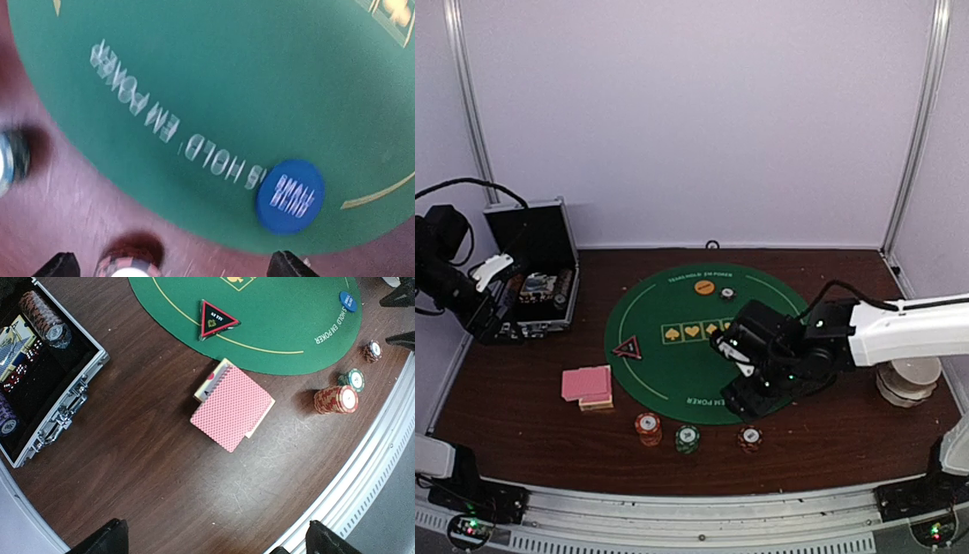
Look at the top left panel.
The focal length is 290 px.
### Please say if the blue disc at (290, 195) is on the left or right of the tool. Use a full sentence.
Compared with the jaws, the blue disc at (290, 195) is off to the right.

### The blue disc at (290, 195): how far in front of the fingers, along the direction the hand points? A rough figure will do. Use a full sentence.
The along-axis distance from the fingertips to the blue disc at (290, 195) works out to 7 cm.

